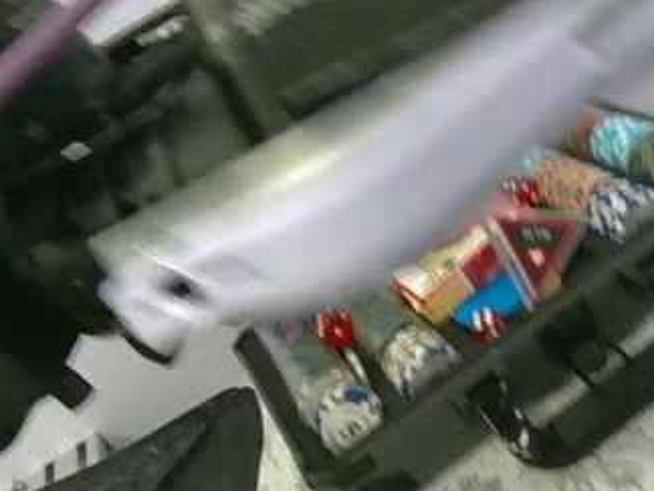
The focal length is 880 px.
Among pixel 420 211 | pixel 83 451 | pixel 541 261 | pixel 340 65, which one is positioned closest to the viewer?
pixel 420 211

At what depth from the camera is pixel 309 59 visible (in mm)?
178

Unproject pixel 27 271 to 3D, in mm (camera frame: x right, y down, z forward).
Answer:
(-84, 8, 267)

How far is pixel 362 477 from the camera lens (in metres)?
0.467

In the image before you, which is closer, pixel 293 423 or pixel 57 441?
pixel 293 423

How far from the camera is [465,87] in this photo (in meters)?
0.094

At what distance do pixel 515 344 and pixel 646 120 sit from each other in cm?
20.7

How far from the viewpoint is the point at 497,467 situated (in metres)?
0.474

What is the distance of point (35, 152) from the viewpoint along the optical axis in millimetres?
247

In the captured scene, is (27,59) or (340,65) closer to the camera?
(340,65)

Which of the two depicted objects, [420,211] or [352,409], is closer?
[420,211]

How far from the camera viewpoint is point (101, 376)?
28.89 inches

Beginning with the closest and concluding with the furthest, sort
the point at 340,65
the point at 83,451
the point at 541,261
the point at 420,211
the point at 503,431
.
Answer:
the point at 420,211
the point at 340,65
the point at 503,431
the point at 541,261
the point at 83,451

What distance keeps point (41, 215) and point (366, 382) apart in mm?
281

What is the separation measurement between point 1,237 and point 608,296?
1.090 ft

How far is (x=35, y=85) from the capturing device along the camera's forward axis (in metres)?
0.240

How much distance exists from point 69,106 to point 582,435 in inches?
12.26

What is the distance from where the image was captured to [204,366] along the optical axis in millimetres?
741

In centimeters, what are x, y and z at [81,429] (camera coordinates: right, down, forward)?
(-19.7, 15.2, 74.8)

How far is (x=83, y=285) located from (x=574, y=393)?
29.3cm

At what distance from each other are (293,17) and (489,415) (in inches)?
13.08

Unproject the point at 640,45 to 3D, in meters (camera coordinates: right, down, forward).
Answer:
(0.041, -0.026, 0.109)

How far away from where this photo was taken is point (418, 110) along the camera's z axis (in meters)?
0.092
